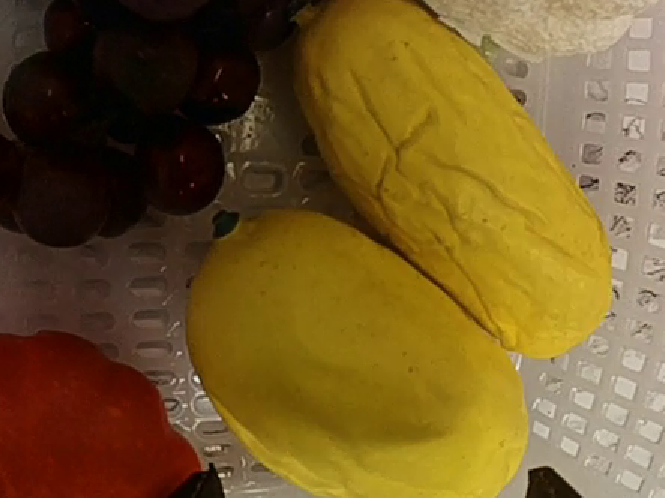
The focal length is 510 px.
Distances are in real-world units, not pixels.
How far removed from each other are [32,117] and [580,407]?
183mm

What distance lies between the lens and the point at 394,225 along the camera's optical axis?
0.112m

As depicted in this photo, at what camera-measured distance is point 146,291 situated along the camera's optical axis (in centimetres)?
13.5

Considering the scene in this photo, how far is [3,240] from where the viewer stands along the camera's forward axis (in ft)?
0.388

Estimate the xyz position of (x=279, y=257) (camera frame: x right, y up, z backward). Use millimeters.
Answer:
(-10, -2, -96)

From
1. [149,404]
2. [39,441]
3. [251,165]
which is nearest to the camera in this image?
[39,441]

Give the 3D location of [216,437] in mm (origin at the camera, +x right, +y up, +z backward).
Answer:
(-37, -60, -151)

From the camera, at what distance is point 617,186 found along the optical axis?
0.456 feet

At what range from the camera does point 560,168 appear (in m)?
0.109

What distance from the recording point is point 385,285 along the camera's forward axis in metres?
0.104

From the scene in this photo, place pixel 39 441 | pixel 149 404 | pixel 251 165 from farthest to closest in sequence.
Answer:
pixel 251 165 > pixel 149 404 > pixel 39 441

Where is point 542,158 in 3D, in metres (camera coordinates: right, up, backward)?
(0.046, 0.020, -0.104)

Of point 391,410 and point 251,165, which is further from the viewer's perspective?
point 251,165

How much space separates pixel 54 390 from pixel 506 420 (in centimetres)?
10.2

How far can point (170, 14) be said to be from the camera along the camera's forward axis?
2.91 inches

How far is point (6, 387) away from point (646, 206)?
17.0 centimetres

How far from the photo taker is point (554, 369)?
168 mm

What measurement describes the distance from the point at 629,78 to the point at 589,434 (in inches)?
4.78

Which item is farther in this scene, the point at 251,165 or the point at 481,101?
the point at 251,165

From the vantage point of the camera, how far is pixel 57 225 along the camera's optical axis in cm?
8.6

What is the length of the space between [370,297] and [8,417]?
0.076m

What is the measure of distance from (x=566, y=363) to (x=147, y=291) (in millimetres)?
140
